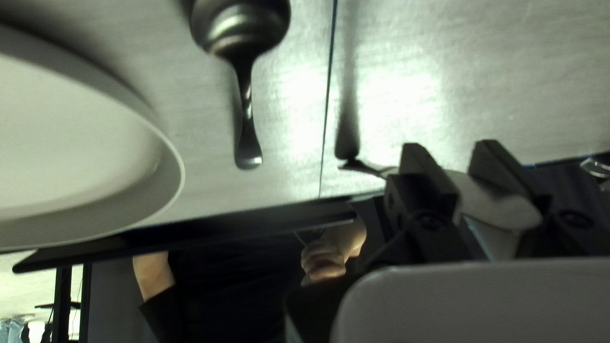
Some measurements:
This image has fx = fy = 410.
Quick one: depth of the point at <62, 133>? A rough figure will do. About 229 millimeters from the camera.
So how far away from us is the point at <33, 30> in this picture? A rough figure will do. Roughly 163 millimeters from the viewpoint.
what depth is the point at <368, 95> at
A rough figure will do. That's 254 millimeters.
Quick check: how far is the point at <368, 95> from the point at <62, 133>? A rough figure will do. Around 181 millimeters, point to point.
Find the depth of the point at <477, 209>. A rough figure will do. Roughly 152 millimeters from the viewpoint.
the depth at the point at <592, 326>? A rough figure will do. Its depth is about 73 millimeters.
